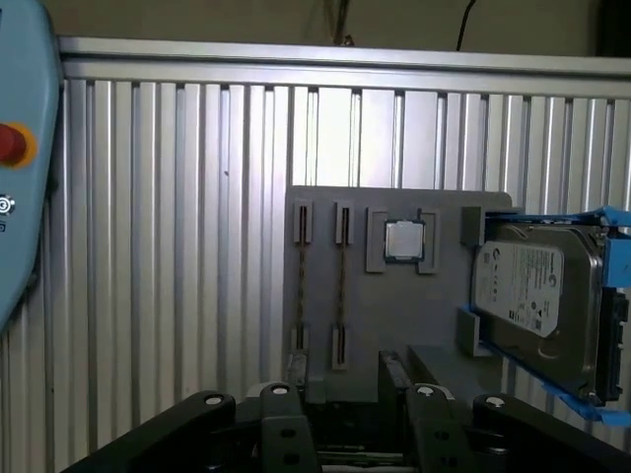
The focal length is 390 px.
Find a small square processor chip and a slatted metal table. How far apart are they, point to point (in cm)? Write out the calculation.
Small square processor chip: pixel (403, 239), depth ≈ 34.1 cm
Slatted metal table: pixel (178, 247), depth ≈ 35.6 cm
Gap across the image ≈ 20.2 cm
Depth gap = 35.6 − 34.1 = 1.5 cm
Total distance = √(gap across the image² + depth gap²) = √(20.2² + 1.5²) = 20.3 cm
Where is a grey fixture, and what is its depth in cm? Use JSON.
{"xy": [394, 326], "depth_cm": 35.7}
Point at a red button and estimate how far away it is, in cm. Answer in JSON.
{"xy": [8, 143], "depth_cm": 29.8}
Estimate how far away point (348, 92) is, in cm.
35.1
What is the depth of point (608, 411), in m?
0.207
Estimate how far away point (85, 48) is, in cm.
34.0
